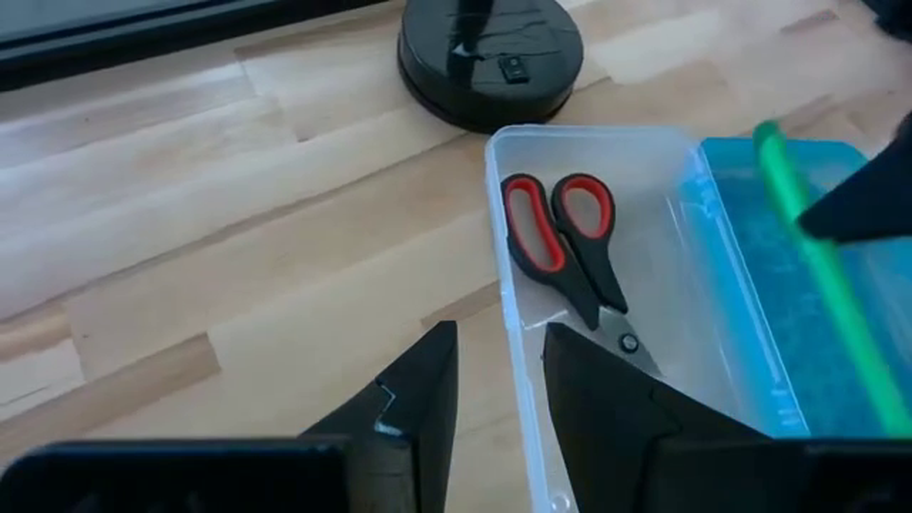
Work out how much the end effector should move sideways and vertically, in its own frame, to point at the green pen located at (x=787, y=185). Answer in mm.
126 to the right, then 20 up
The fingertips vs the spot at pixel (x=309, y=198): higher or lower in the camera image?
lower
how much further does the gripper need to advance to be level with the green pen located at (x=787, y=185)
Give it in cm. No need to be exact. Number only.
9
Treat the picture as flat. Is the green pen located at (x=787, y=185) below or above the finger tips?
above
